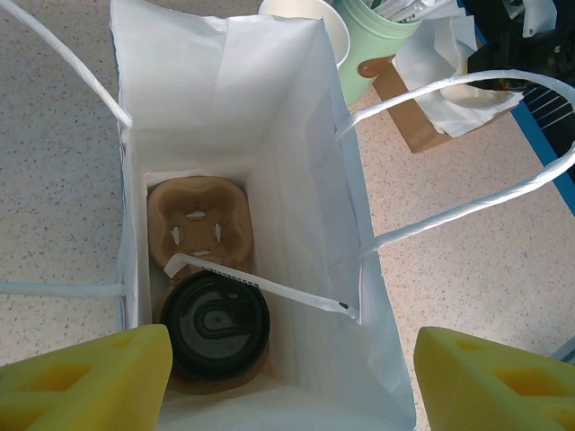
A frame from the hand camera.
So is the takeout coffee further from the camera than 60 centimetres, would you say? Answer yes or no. No
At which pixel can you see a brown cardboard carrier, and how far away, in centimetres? [199, 220], 40 centimetres
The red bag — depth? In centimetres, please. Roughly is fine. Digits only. No red bag visible
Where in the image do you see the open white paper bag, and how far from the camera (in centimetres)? [305, 206], 24 centimetres
